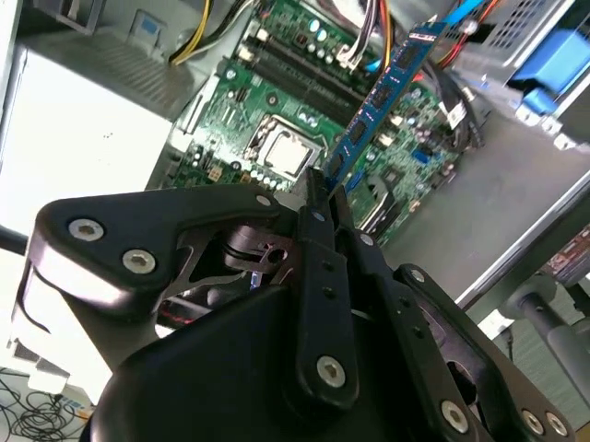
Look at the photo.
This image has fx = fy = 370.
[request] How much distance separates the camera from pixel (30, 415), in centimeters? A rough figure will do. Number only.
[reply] 165
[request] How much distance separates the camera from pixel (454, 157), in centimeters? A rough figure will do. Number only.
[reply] 37
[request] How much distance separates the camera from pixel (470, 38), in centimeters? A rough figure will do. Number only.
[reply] 27
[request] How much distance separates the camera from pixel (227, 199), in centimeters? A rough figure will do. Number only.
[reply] 11
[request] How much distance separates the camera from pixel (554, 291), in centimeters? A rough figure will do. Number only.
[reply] 50
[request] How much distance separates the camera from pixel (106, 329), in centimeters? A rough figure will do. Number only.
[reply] 7
